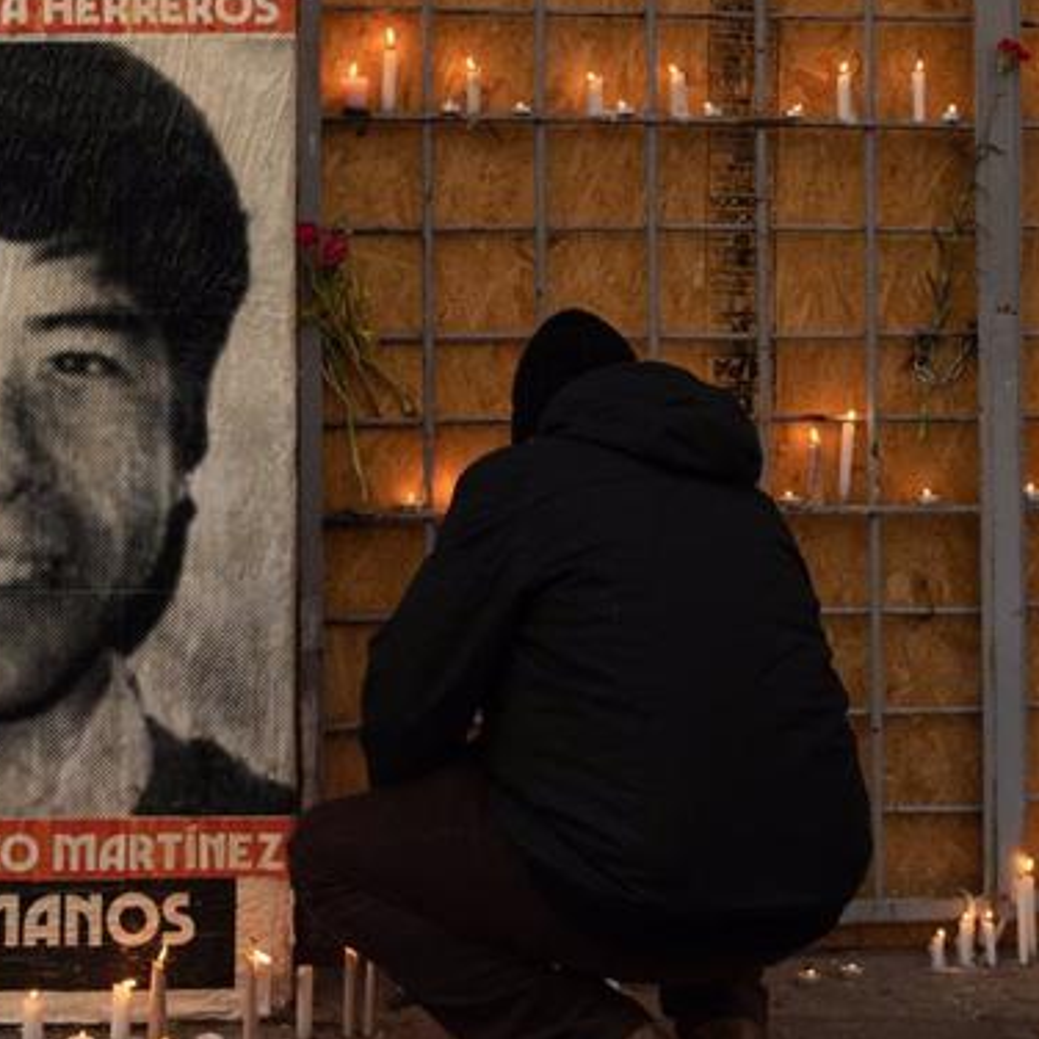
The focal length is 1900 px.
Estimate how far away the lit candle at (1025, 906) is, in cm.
471.9
